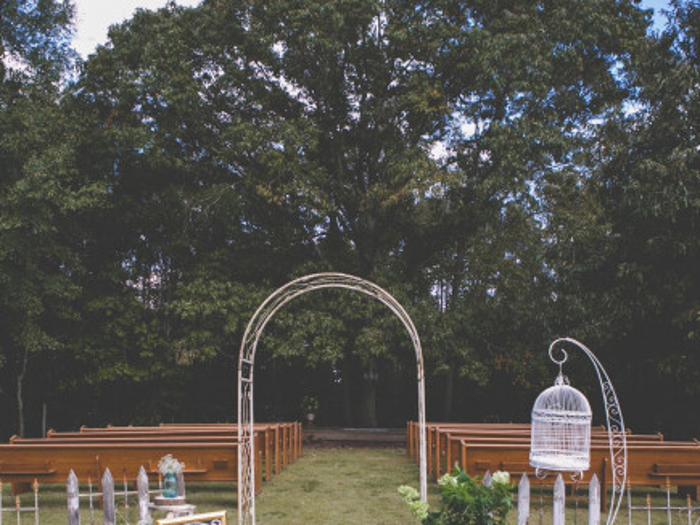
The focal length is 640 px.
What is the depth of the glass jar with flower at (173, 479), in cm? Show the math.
Edges: (171, 454), (172, 500)
Real size ≈ 35.6 cm
Apparent size = sqrt((172 - 171)^2 + (500 - 454)^2) = 46 px
Distance = focal length * real size / apparent size = 640 * 35.6 / 46 = 495.3 cm
